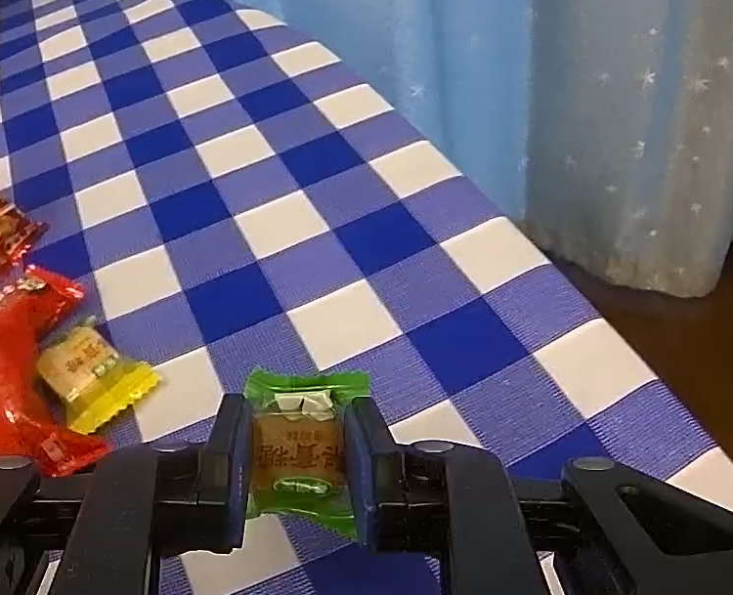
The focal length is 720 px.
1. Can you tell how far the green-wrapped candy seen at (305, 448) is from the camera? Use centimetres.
13 cm
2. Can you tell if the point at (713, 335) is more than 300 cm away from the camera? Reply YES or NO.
NO
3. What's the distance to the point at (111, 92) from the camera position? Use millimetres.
346 mm
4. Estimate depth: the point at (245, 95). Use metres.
0.33 m
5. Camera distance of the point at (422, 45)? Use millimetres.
878 mm
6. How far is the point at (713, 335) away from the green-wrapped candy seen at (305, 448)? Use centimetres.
118 cm
